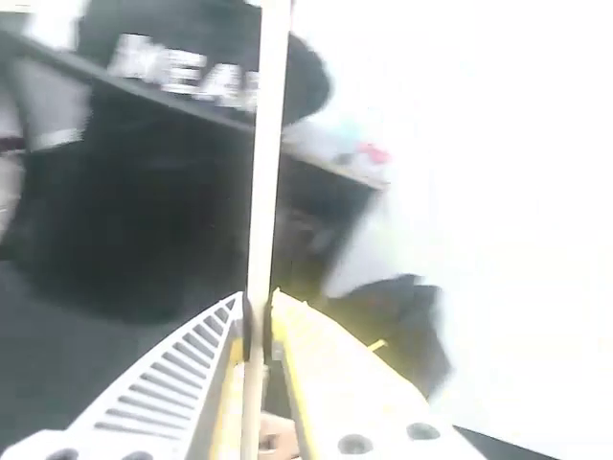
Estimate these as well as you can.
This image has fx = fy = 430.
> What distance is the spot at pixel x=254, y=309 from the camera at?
Roughly 5.0 inches
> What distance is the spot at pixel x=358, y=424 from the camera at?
Roughly 3.0 inches
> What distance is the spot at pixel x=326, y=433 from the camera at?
Roughly 2.9 inches
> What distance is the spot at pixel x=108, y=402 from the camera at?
Roughly 3.1 inches
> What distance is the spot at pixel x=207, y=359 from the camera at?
Roughly 3.7 inches
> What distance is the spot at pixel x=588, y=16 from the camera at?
Roughly 17.4 inches
